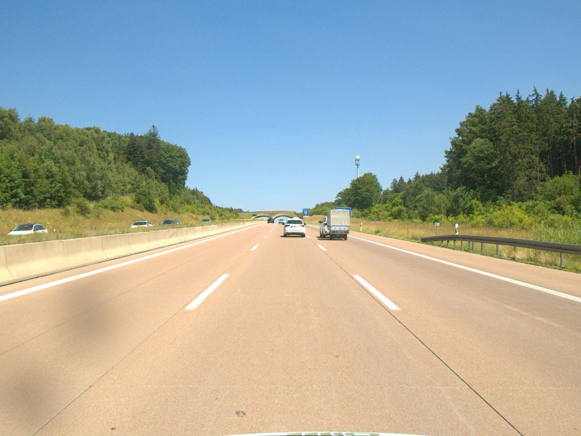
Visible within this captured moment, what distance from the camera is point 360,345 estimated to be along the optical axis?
7.05m

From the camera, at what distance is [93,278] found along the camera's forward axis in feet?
46.8

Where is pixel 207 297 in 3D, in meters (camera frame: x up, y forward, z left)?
(-1.43, 11.07, 1.56)

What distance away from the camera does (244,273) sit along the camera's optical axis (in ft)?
52.2

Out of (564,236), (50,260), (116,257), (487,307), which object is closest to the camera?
(487,307)

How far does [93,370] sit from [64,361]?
59 centimetres

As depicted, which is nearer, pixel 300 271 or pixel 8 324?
pixel 8 324

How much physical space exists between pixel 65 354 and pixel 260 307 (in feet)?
13.1

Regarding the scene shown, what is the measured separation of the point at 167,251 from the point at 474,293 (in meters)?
16.3

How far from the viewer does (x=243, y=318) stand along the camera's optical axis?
885 cm

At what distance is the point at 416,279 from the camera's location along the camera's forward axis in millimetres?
14332

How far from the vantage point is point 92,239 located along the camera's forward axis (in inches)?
764

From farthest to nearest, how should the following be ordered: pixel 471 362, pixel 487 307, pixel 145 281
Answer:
pixel 145 281 → pixel 487 307 → pixel 471 362

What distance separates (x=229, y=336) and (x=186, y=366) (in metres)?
1.51

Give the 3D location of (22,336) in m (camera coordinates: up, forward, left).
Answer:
(-1.42, 7.47, 3.38)

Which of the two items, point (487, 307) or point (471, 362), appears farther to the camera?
point (487, 307)

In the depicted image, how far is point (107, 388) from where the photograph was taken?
5.19 meters

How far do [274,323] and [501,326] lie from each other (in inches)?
127

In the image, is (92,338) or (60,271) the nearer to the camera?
(92,338)

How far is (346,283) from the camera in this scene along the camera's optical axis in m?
13.5

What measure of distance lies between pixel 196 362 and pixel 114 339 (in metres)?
1.70

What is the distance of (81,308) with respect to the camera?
9.64m

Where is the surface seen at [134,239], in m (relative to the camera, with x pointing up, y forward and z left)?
(-0.86, 24.67, 6.52)
